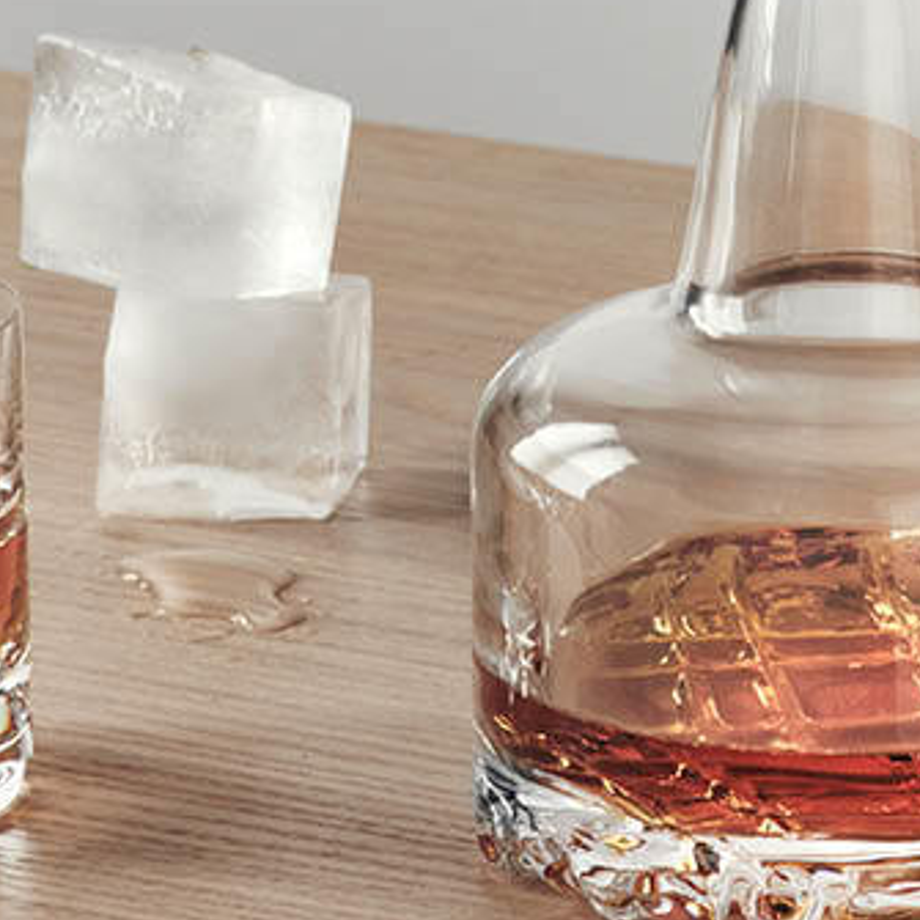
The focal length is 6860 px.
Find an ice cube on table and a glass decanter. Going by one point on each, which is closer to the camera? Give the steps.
Ice cube on table: pixel (179, 171), depth ≈ 132.7 cm
Glass decanter: pixel (858, 374), depth ≈ 111.6 cm
Comparison: 111.6 < 132.7
Closer: glass decanter
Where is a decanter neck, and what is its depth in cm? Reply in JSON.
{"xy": [858, 42], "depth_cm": 111.3}
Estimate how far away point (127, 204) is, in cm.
133.0
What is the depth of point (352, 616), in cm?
128.1
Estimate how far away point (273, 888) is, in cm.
113.7
